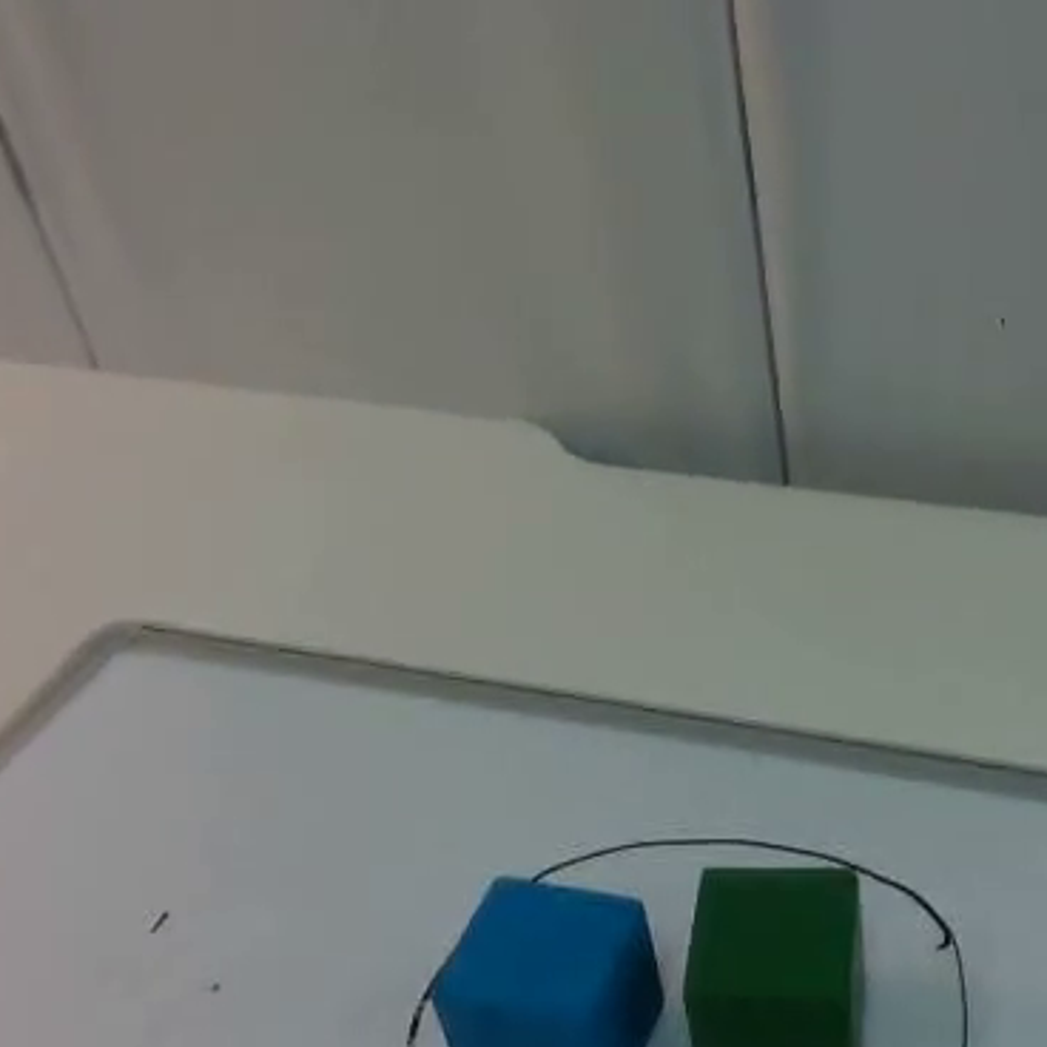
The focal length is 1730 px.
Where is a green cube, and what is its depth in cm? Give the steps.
Position in the image: (775, 931)
Edges: (687, 981), (860, 981)
Span in the image = 860 - 687 = 173 px
Real span ≈ 5.0 cm
Distance from the camera = focal length * real span / span in the image = 1730 * 5.0 / 173 = 50.0 cm
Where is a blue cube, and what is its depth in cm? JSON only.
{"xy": [547, 997], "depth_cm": 49.8}
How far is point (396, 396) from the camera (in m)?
0.898
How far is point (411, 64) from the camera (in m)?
0.760
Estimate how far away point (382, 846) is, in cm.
63.0
